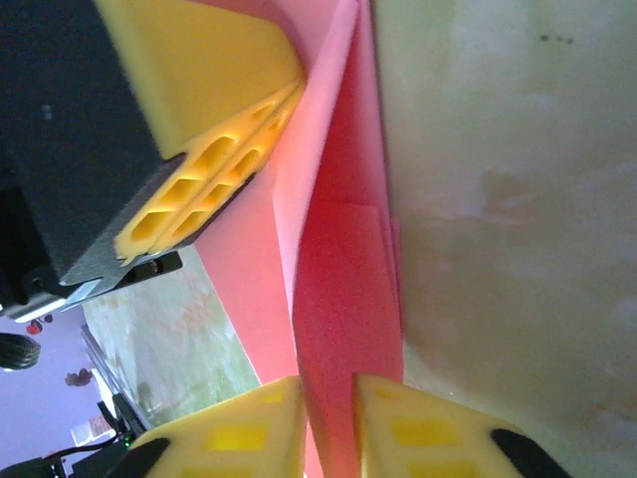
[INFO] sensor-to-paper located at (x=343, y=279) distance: 96 mm
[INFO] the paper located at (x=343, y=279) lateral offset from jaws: right 4 mm
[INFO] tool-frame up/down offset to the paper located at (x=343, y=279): up 23 mm
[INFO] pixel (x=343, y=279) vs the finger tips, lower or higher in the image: higher
